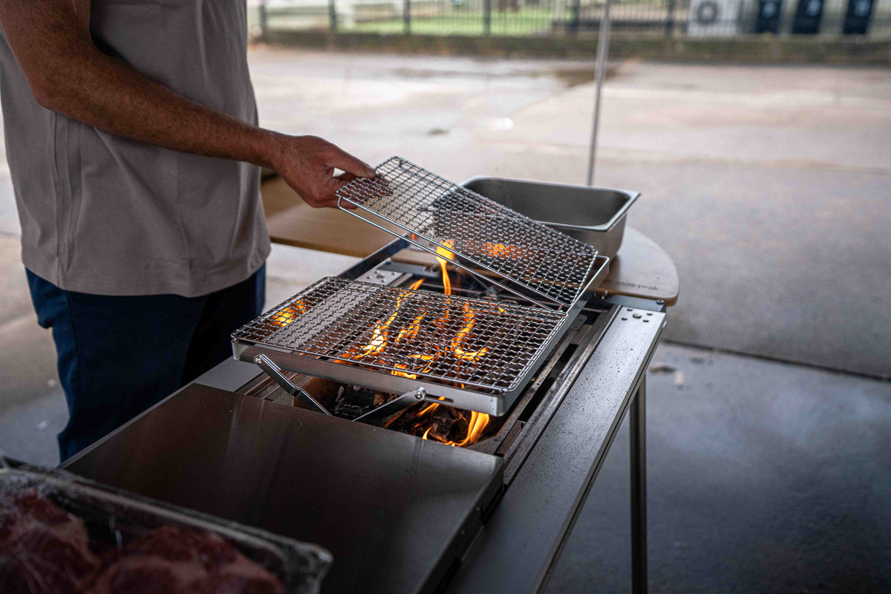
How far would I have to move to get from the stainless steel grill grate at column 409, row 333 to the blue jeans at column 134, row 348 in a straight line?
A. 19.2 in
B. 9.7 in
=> A.
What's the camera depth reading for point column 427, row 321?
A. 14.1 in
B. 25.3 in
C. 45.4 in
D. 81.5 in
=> C.
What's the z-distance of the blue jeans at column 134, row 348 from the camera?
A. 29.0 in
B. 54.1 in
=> B.
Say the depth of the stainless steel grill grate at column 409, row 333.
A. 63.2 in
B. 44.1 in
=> B.
